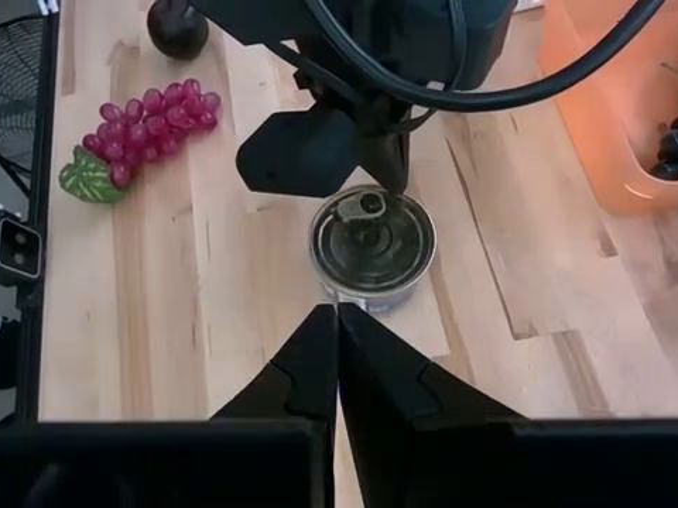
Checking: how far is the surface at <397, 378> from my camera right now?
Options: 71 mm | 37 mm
71 mm
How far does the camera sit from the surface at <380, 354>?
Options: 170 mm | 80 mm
80 mm
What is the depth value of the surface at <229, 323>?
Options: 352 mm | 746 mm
352 mm
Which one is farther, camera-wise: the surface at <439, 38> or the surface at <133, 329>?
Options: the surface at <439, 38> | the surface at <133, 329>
the surface at <133, 329>
